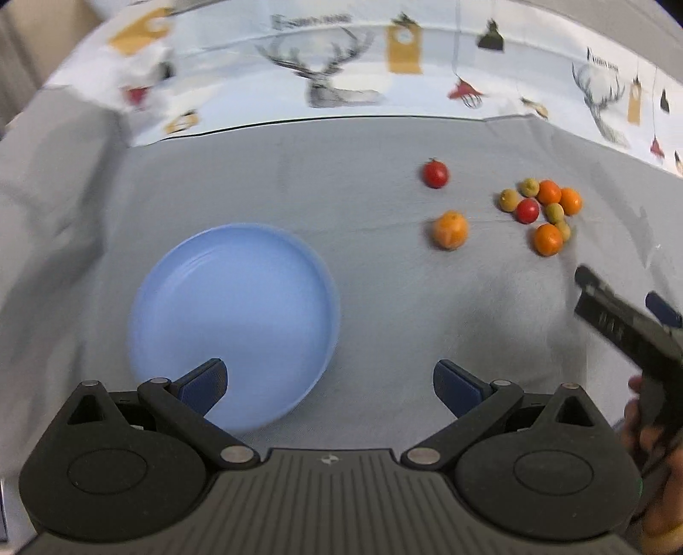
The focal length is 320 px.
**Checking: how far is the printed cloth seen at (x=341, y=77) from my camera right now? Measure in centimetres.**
45.2 cm

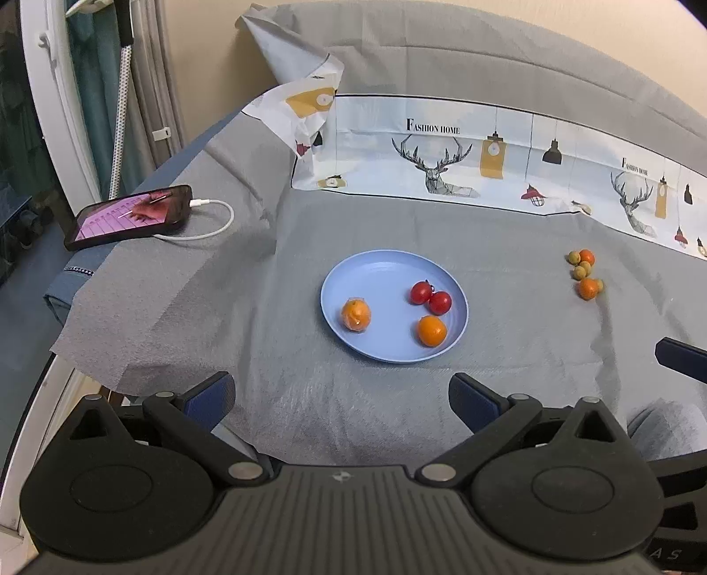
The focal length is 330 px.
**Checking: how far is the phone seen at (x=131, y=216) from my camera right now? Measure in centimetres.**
29.6 cm

